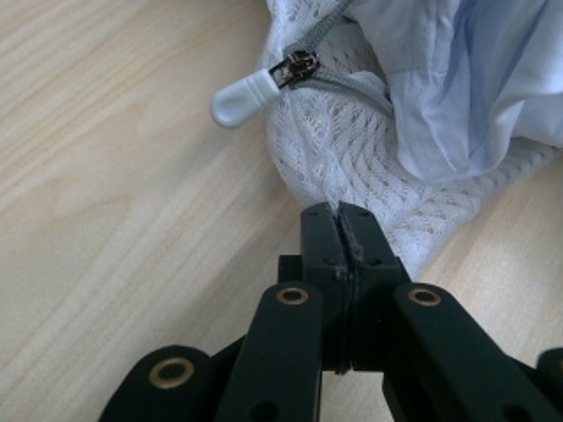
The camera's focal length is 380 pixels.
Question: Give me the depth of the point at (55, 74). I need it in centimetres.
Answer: Looks like 14.4 centimetres.

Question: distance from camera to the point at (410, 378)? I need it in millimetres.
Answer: 66 millimetres, roughly.

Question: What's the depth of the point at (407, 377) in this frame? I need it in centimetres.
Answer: About 6.7 centimetres.

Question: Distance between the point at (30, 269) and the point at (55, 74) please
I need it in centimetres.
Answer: Just about 7.3 centimetres.

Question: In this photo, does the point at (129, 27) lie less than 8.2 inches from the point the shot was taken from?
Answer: Yes.

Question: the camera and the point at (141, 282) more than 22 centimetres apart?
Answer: No.

